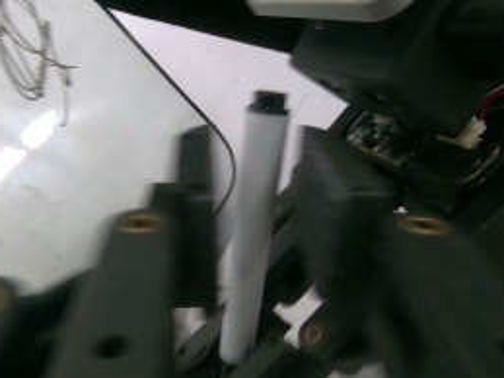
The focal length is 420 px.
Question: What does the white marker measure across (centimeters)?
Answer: 1.1 centimeters.

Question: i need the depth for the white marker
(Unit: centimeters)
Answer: 11.0 centimeters.

